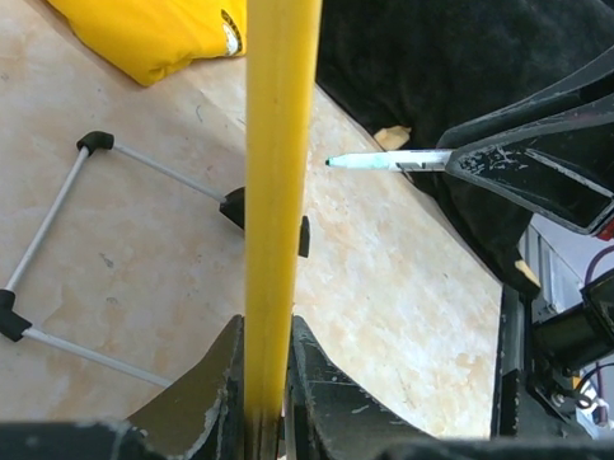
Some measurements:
Give me the range from the camera to the spot at [237, 242]. (in cm) No need to be exact. 39
How far is the marker @ [385, 159] away from the yellow strip @ [277, 142] (cm)? No need to be exact. 21
What's the distance to the yellow strip @ [277, 142] from the camera position (cm)? No need to be exact. 7
Could you work out the distance between the spot at [215, 70] and the spot at [218, 136] (cm)? No need to be exact. 9
Ranking the marker @ [385, 159] and the spot at [215, 70] by distance from the camera, which comes out farther? spot at [215, 70]
